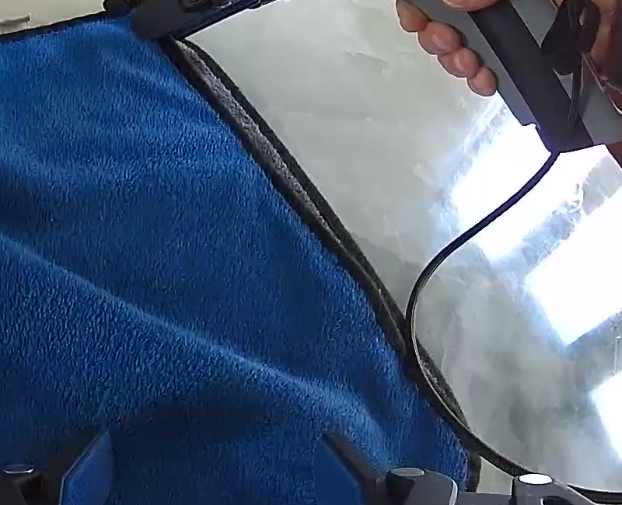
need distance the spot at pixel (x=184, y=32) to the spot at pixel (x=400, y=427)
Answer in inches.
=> 8.1 inches.
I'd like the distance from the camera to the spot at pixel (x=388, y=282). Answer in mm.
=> 282 millimetres.
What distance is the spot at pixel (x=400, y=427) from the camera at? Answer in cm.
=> 20.5 centimetres.
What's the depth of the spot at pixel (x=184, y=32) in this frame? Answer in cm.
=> 26.9 centimetres.
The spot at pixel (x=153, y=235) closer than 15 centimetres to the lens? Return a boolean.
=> False
